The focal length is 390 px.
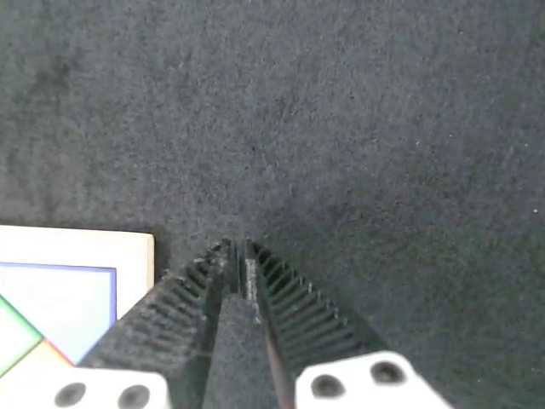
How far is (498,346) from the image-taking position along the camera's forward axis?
0.15 meters

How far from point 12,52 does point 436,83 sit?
0.14 metres

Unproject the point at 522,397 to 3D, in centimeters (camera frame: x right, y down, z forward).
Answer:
(9.9, 7.7, 15.0)

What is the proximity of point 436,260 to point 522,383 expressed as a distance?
62mm

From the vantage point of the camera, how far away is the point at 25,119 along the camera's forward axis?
13.1 centimetres

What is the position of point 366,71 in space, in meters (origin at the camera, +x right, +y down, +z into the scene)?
(0.033, -0.043, 0.130)

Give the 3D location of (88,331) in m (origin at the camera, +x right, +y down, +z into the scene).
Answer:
(-0.063, 0.047, 0.137)

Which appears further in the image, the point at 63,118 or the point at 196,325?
the point at 63,118

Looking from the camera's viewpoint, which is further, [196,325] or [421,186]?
[421,186]

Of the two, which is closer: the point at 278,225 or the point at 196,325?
the point at 196,325

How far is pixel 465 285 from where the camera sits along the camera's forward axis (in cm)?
14.2

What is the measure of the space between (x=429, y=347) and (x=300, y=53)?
11.6cm

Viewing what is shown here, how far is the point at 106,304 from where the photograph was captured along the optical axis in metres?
0.14

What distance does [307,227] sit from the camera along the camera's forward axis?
138 millimetres

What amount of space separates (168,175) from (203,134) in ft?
0.06

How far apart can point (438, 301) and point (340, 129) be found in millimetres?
73

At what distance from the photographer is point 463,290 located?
0.14 meters

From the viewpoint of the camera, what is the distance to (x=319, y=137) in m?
0.13

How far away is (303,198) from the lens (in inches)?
5.37

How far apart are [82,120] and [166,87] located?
3.1 cm

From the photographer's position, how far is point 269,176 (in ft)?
0.44
